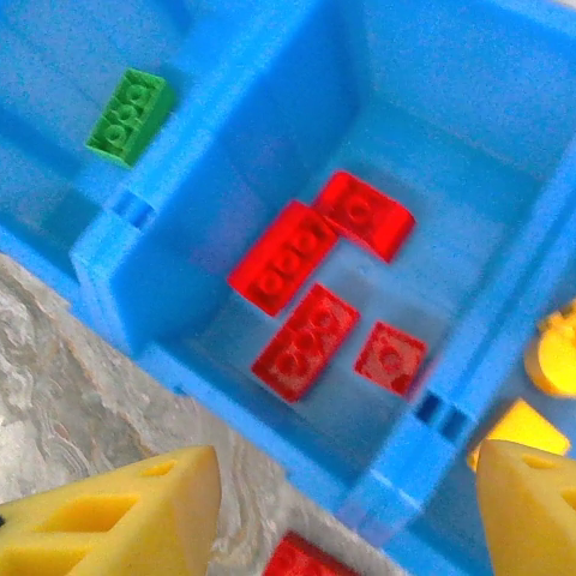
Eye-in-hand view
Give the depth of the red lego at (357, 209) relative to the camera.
28.2 cm

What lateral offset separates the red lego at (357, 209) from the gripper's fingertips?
right 0.8 cm

